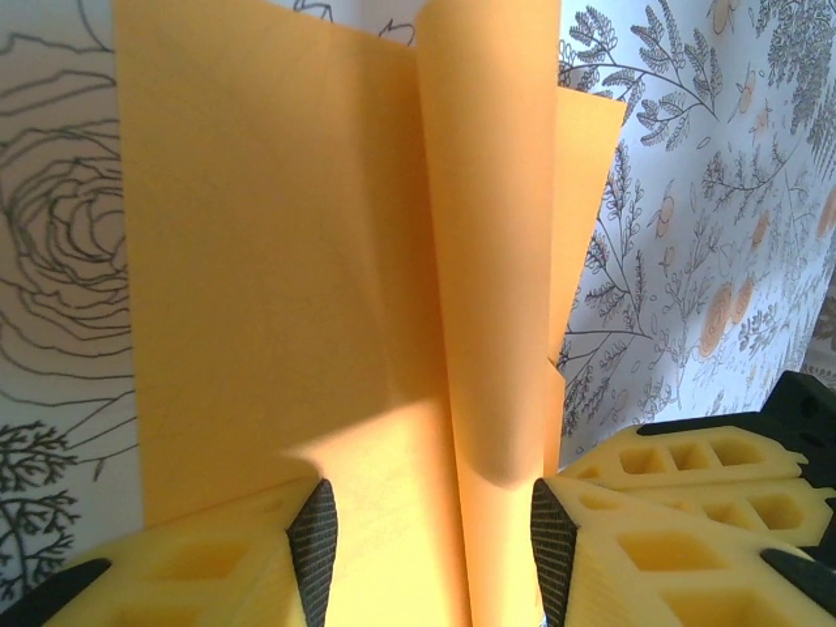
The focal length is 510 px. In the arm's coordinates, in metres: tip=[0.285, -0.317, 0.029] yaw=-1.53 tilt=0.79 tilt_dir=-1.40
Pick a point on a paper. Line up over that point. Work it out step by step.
Paper: at (261, 261)
Going straight down, the gripper lands at: (381, 466)
Error right in the image ≈ -0.020 m
Error up in the image ≈ 0.047 m
Image right, in the arm's axes = (cos(yaw), sin(yaw)) = (cos(-1.53), sin(-1.53)) = (0.041, -0.999)
Image up, in the arm's axes = (-sin(yaw), cos(yaw)) = (0.999, 0.041)
Move = error right * image right + error up * image up = -0.020 * (0.041, -0.999) + 0.047 * (0.999, 0.041) = (0.046, 0.022) m
New position = tip + move = (0.285, -0.317) + (0.046, 0.022) = (0.331, -0.295) m
Distance to move = sqrt(0.046^2 + 0.022^2) = 0.051 m
Lined up before moving (within 0.02 m)? 0.051 >= 0.02, so no
